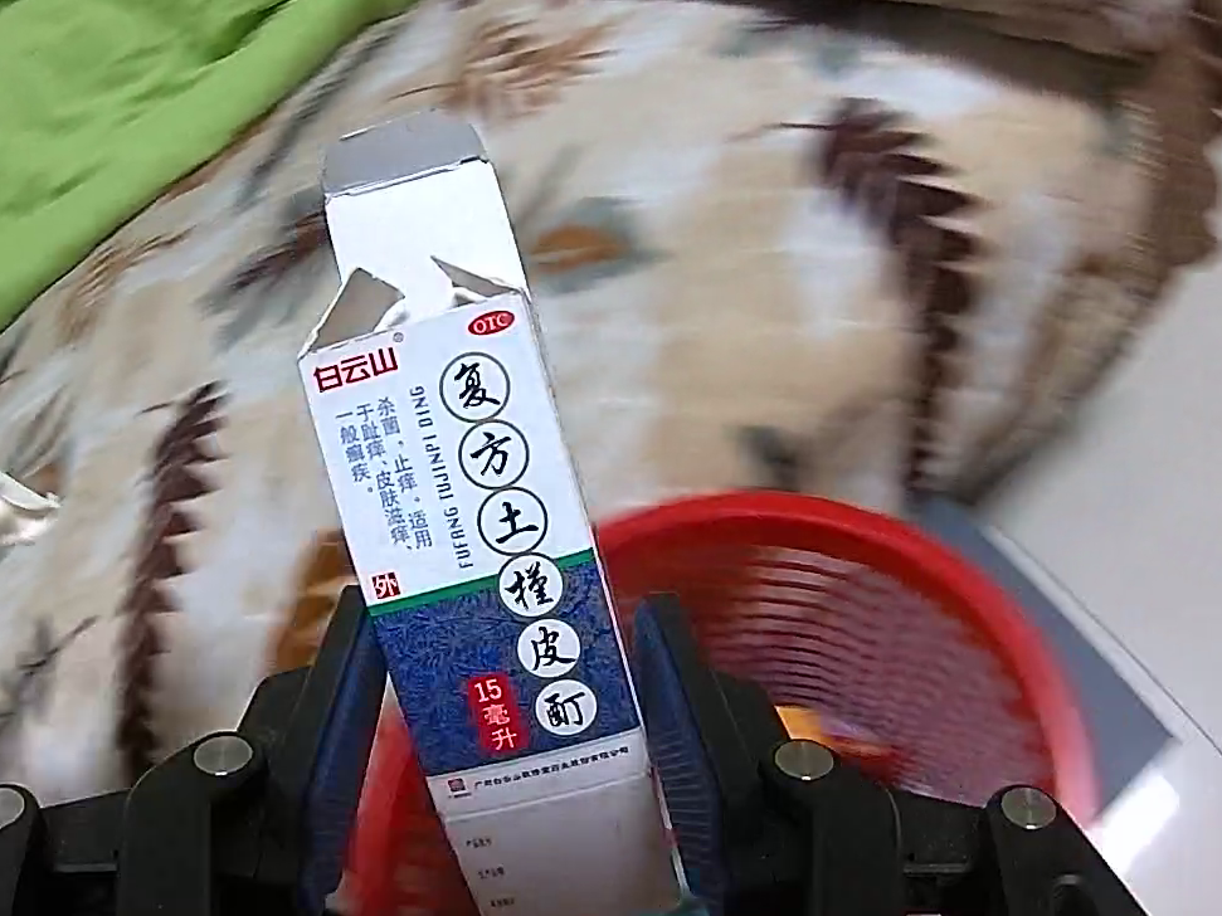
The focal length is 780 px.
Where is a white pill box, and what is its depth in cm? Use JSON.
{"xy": [424, 376], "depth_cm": 10.7}
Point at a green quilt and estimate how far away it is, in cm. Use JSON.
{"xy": [95, 13], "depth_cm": 65.2}
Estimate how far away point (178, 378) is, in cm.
42.7
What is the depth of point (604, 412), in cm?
28.5
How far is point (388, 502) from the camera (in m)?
0.107
